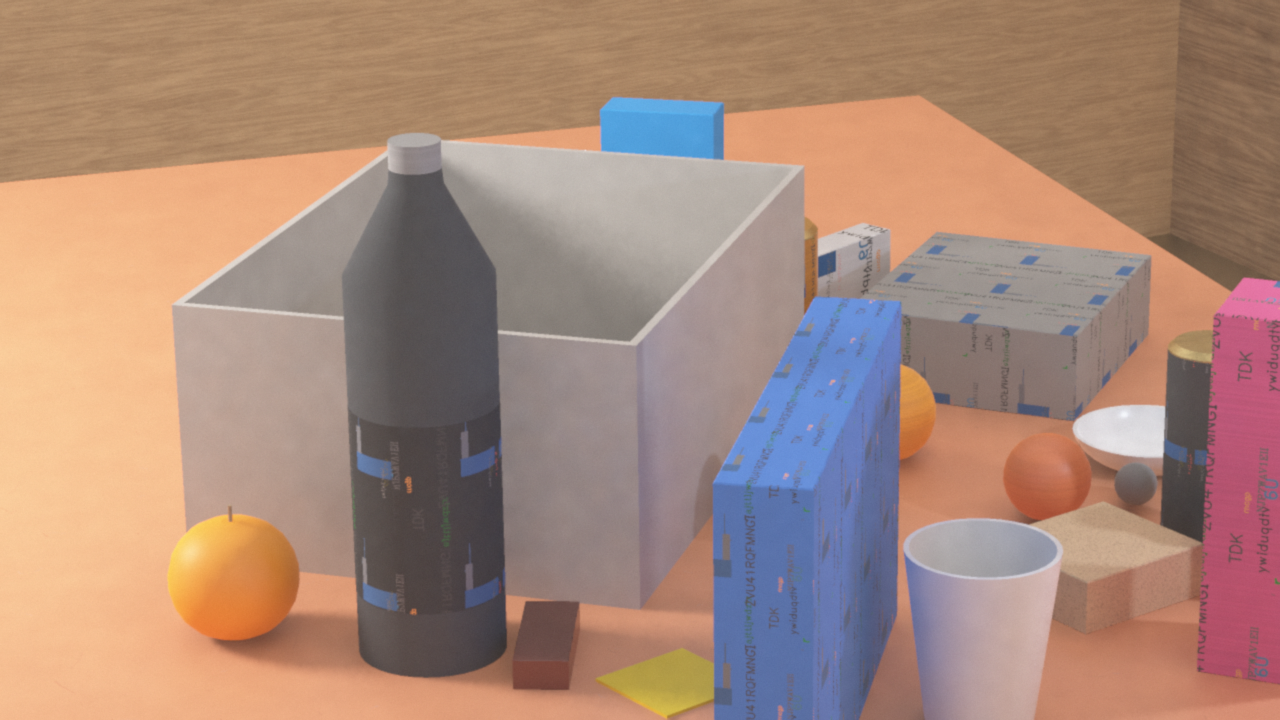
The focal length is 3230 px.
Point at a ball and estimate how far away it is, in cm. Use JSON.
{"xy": [1047, 476], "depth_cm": 205.8}
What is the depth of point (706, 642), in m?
1.918
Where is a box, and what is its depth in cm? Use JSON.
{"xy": [811, 523], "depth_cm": 161.1}
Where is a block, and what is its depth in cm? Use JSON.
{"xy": [546, 645], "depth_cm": 187.2}
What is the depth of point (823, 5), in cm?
521.6
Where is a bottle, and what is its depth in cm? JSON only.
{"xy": [424, 428], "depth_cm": 182.5}
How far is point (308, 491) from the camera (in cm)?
200.6
